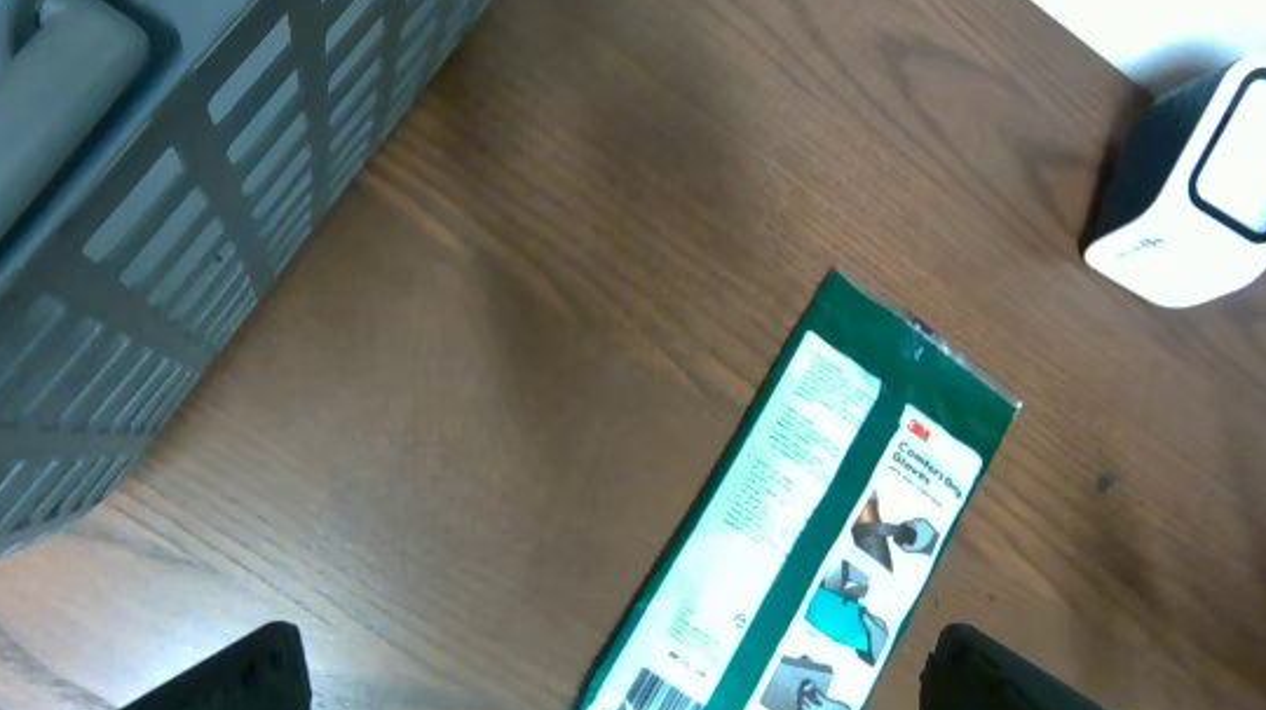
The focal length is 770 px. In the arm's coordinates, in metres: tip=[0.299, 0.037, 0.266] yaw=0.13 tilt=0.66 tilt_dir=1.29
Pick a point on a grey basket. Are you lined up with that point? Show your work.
Grey basket: at (48, 366)
Going straight down, the gripper lands at: (439, 546)
Error right in the picture: about -0.095 m
Error up in the picture: about 0.047 m
Picture right, in the arm's axes = (cos(yaw), sin(yaw)) = (cos(0.13), sin(0.13)) = (0.992, 0.130)
Picture up, in the arm's axes = (-sin(yaw), cos(yaw)) = (-0.130, 0.992)
Move = error right * picture right + error up * picture up = -0.095 * (0.992, 0.130) + 0.047 * (-0.130, 0.992) = (-0.100, 0.034) m
New position = tip + move = (0.299, 0.037) + (-0.100, 0.034) = (0.199, 0.071) m
Length of the move = sqrt((-0.100)^2 + 0.034^2) = 0.106 m
Lined up (within 0.02 m)? 0.106 >= 0.02, so no
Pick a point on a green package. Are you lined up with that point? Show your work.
Green package: at (746, 659)
Going straight down, the gripper lands at: (439, 546)
Error right in the picture: about 0.148 m
Error up in the picture: about -0.056 m
Picture right, in the arm's axes = (cos(yaw), sin(yaw)) = (cos(0.13), sin(0.13)) = (0.992, 0.130)
Picture up, in the arm's axes = (-sin(yaw), cos(yaw)) = (-0.130, 0.992)
Move = error right * picture right + error up * picture up = 0.148 * (0.992, 0.130) + (-0.056) * (-0.130, 0.992) = (0.154, -0.036) m
New position = tip + move = (0.299, 0.037) + (0.154, -0.036) = (0.453, 0.001) m
Length of the move = sqrt(0.154^2 + (-0.036)^2) = 0.158 m
Lined up (within 0.02 m)? 0.158 >= 0.02, so no
